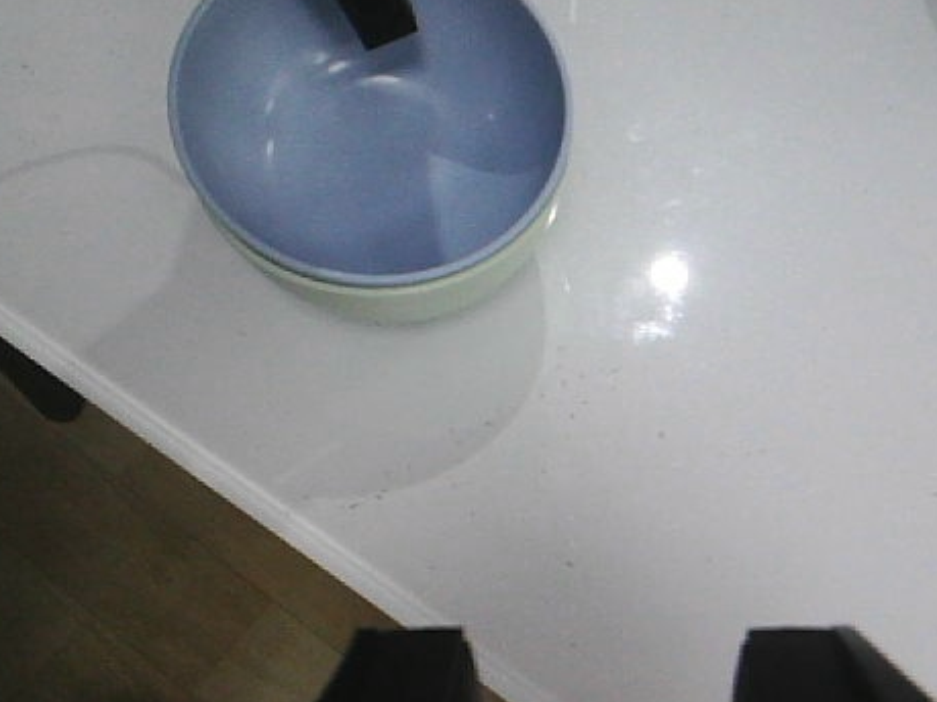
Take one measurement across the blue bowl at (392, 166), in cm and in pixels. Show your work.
Actual size ≈ 13.2 cm
Edges: (172, 128), (566, 128)
Size in the image = 566 − 172 = 394 px
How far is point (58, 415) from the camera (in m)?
1.183
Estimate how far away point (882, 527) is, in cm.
36.7
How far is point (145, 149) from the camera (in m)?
0.425
